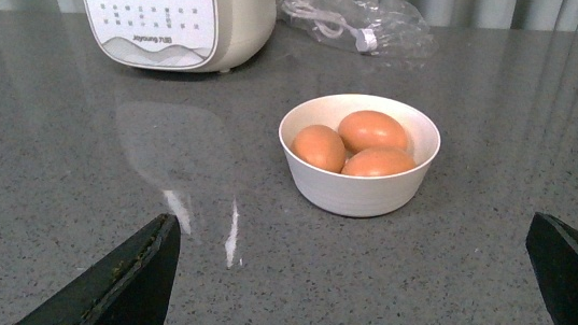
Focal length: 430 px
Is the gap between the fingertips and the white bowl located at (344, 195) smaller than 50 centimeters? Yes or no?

Yes.

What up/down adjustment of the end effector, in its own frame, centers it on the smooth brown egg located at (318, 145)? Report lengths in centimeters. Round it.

Down 10 centimeters.

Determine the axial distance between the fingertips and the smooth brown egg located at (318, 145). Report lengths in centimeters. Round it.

19 centimeters.

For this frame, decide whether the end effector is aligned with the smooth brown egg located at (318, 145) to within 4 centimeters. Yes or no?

No.

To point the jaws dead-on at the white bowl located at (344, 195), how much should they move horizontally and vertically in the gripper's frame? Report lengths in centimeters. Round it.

Right 1 centimeter, down 11 centimeters.

